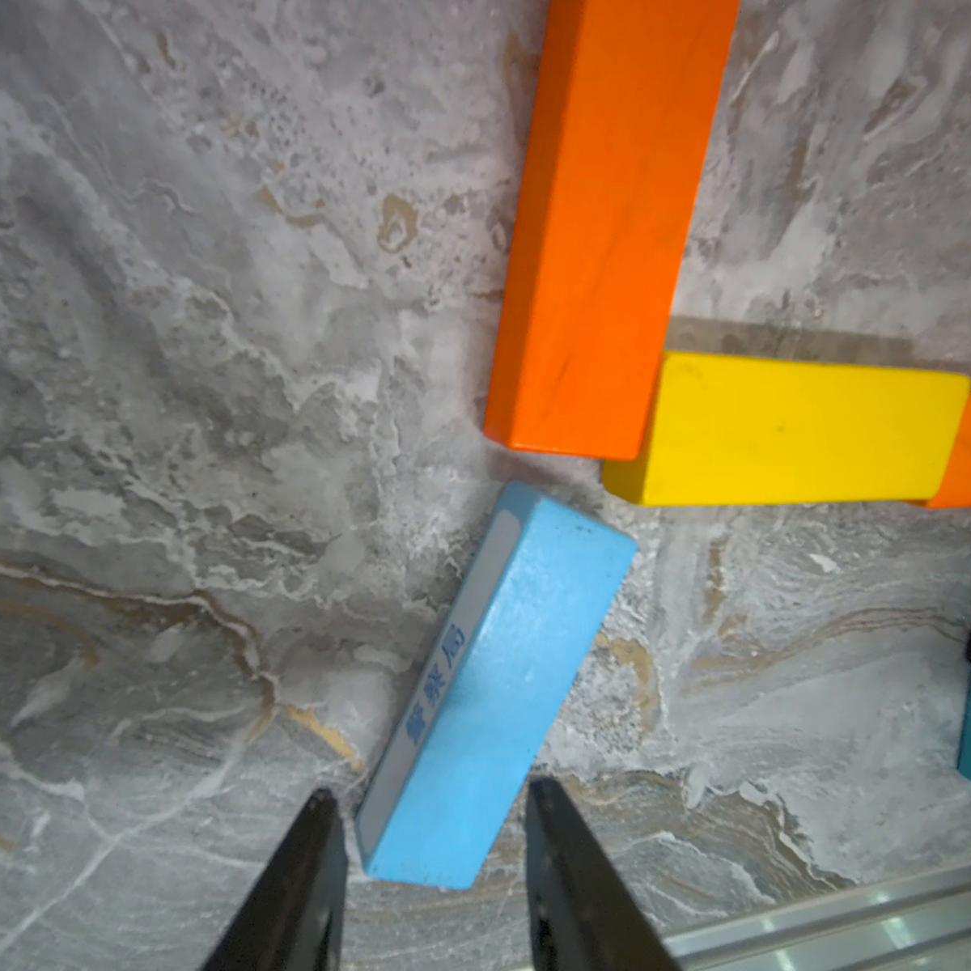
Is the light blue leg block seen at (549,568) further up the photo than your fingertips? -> Yes.
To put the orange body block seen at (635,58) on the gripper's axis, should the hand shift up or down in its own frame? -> For pointing at the orange body block seen at (635,58), the required vertical shift in the gripper's own frame is up.
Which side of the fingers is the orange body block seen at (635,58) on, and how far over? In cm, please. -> Maybe 3.2 cm right.
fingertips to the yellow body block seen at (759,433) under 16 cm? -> yes
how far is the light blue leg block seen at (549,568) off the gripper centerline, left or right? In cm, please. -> For the light blue leg block seen at (549,568): 2.3 cm right.
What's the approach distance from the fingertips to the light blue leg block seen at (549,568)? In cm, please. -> Approximately 2.9 cm.
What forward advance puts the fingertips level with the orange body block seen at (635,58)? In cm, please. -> Roughly 4.6 cm.
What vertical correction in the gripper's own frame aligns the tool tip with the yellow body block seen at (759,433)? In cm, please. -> The TCP, moving up or down in the gripper's frame to center on the yellow body block seen at (759,433), needs to go 4.7 cm up.
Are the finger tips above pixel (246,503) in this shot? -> No.
